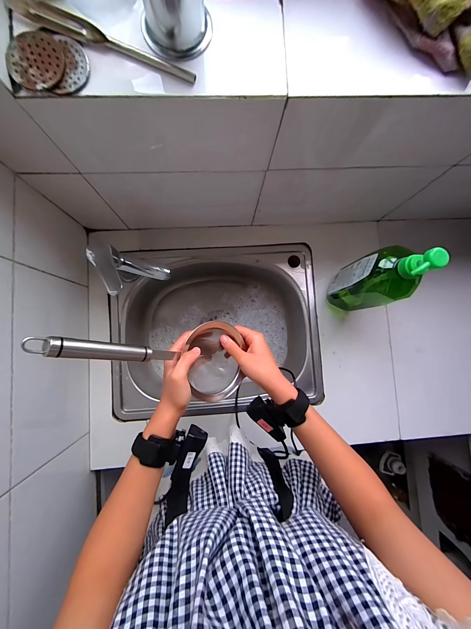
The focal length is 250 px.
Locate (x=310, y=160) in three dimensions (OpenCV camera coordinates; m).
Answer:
(0.186, -0.383, 0.624)

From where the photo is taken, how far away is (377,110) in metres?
0.499

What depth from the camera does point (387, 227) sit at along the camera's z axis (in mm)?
623

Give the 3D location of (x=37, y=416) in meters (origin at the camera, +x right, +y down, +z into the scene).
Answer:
(-0.404, 0.207, 0.511)

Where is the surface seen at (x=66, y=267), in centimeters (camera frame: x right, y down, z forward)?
(-34.6, -9.5, 51.3)

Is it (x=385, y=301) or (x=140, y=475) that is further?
(x=385, y=301)

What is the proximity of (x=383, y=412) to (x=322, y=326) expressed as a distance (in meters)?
0.258

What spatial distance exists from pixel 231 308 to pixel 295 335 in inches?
7.90

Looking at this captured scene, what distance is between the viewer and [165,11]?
24.8cm

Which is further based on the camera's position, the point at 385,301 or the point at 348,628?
the point at 385,301

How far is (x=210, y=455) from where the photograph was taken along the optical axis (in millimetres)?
411

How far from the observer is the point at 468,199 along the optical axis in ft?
2.074

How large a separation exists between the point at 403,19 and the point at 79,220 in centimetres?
59.1

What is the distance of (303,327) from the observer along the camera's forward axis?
0.622 metres

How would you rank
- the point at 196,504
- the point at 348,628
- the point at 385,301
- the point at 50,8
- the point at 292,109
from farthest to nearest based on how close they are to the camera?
the point at 292,109 > the point at 385,301 > the point at 196,504 > the point at 50,8 > the point at 348,628

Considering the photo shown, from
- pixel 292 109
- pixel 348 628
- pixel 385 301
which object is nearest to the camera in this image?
pixel 348 628

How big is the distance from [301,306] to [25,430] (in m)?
0.641

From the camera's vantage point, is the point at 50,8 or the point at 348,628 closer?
the point at 348,628

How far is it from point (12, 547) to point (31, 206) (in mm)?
512

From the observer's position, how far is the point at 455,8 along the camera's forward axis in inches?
10.14

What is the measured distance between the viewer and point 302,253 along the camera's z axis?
0.616 m

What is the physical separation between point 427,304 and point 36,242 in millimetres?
974

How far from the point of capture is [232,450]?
0.406m
